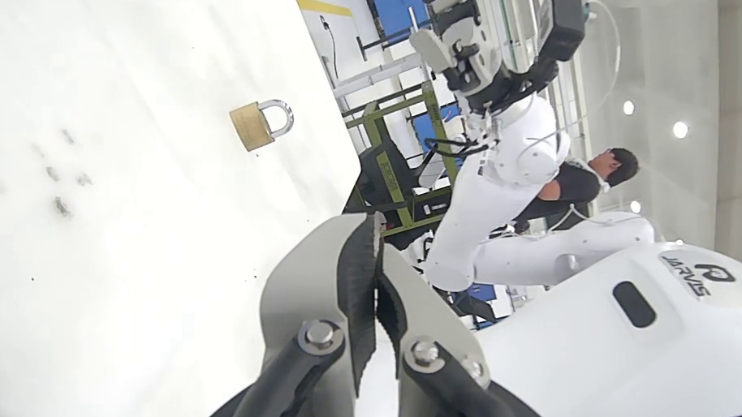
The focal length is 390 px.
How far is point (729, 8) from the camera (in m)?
3.368
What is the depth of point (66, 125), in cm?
22.0
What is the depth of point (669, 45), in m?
4.151
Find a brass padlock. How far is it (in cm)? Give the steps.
Location: (251, 124)
Edges: (256, 102), (272, 141)
Apparent span = √((272 - 256)² + (141 - 102)²) = 42 px
Actual span ≈ 4.3 cm
Depth = focal length · actual span / apparent span = 390 · 4.3 / 42 = 39.9 cm
